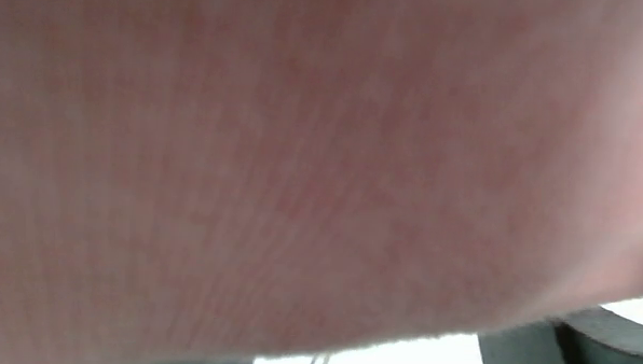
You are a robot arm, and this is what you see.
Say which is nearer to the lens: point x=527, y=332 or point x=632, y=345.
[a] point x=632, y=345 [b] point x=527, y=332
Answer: [a] point x=632, y=345
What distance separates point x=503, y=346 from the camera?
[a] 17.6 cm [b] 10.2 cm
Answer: [b] 10.2 cm
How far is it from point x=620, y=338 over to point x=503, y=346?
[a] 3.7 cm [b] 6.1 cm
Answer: [a] 3.7 cm
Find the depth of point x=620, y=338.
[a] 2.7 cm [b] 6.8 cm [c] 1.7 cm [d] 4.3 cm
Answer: [b] 6.8 cm
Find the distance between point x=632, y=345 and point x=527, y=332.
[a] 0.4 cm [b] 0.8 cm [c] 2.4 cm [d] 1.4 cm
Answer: [c] 2.4 cm
